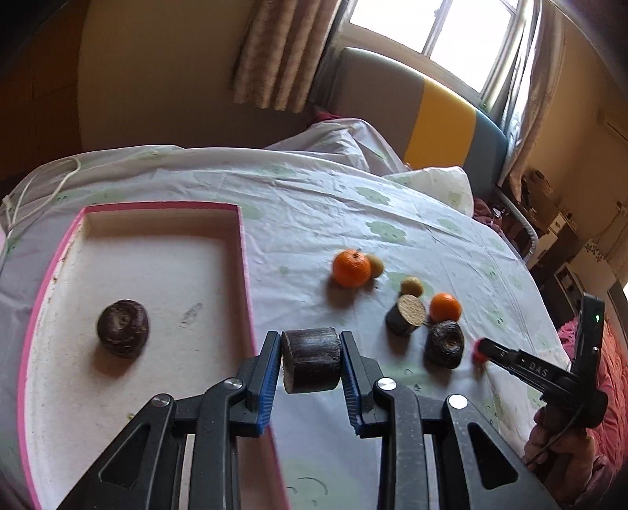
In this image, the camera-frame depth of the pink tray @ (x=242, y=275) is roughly 7.3 inches.
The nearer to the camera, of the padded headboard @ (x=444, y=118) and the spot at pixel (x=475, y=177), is the padded headboard @ (x=444, y=118).
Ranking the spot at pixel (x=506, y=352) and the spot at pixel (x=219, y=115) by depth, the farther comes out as the spot at pixel (x=219, y=115).
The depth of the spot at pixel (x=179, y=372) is 5.6 inches.
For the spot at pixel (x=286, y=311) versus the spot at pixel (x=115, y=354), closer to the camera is the spot at pixel (x=115, y=354).
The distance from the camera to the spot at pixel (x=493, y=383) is 8.0 inches.
